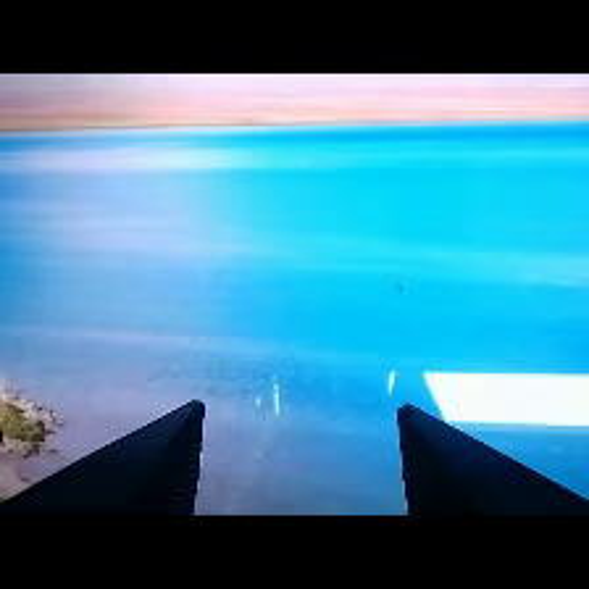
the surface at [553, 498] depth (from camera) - 112 mm
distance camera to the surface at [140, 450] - 136 mm
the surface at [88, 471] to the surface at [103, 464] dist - 5 mm
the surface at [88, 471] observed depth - 123 mm
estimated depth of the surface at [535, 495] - 113 mm
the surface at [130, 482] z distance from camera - 127 mm
